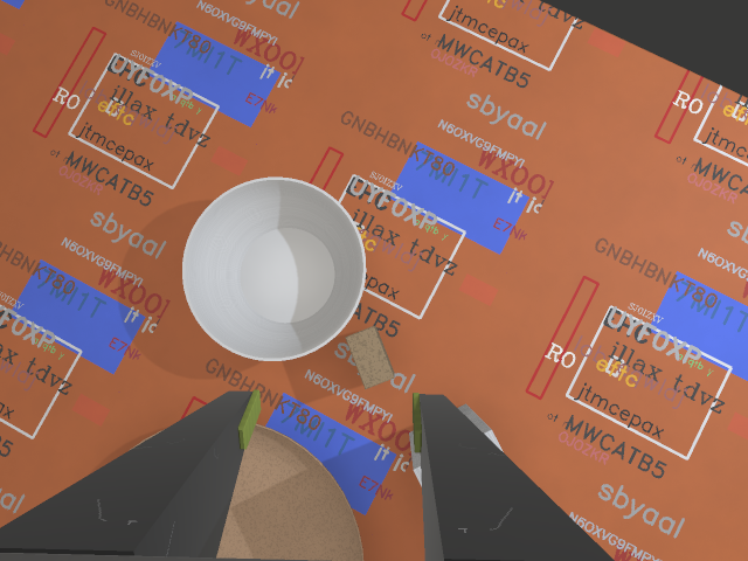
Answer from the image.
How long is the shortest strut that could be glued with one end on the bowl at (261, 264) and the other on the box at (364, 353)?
0.2 inches
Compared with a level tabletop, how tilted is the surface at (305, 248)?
0 deg
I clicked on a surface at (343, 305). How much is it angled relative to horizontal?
61 deg
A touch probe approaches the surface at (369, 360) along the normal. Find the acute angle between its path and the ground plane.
90 deg
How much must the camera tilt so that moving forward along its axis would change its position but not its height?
84 deg
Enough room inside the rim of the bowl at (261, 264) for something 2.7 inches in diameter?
Yep
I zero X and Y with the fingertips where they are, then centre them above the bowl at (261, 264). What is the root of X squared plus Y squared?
4.2 inches
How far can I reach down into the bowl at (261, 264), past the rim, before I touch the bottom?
2.2 inches
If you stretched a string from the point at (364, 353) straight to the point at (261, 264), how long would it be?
5.2 inches
